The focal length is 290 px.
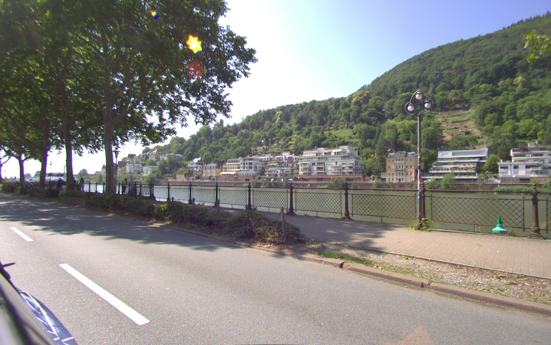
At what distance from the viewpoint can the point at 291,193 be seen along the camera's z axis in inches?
465

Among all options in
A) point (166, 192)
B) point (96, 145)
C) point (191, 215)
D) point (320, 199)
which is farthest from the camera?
point (96, 145)

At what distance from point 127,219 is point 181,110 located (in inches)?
561

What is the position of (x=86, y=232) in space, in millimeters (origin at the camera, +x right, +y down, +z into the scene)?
(-5412, 1740, 8401)

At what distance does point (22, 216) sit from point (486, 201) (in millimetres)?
16944

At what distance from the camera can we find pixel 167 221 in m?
10.2

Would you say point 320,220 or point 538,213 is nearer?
point 538,213

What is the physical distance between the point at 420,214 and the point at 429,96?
3.27 metres

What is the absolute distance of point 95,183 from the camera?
32.5 m

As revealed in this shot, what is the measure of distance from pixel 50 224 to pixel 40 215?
11.8 feet

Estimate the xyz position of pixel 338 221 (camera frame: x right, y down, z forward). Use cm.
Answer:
(233, 168, 989)

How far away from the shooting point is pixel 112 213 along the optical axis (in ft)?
43.6

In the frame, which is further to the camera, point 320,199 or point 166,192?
point 166,192

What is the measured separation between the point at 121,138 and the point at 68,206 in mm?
21665

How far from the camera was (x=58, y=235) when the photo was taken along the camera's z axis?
763cm

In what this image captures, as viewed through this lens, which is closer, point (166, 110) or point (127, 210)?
point (127, 210)

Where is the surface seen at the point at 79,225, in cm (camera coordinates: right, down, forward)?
(-659, 180, 986)

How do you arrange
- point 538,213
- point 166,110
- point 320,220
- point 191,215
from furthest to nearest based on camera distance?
point 166,110
point 320,220
point 191,215
point 538,213

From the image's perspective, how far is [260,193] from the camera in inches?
511

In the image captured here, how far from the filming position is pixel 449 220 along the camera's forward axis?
26.3 ft

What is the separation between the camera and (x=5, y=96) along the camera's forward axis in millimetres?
30942

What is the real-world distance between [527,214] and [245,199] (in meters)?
9.99

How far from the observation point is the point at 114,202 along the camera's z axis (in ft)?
45.1
